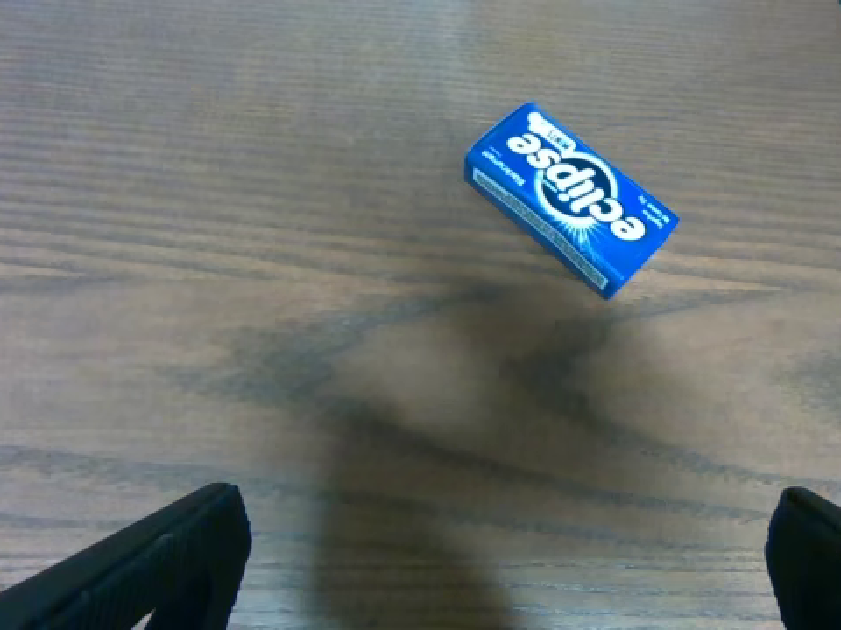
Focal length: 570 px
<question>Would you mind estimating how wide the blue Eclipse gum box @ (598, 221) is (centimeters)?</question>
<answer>Roughly 3.9 centimeters</answer>
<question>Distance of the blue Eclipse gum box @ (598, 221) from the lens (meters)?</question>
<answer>Roughly 0.206 meters</answer>
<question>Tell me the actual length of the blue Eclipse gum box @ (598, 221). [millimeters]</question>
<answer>Roughly 77 millimeters</answer>
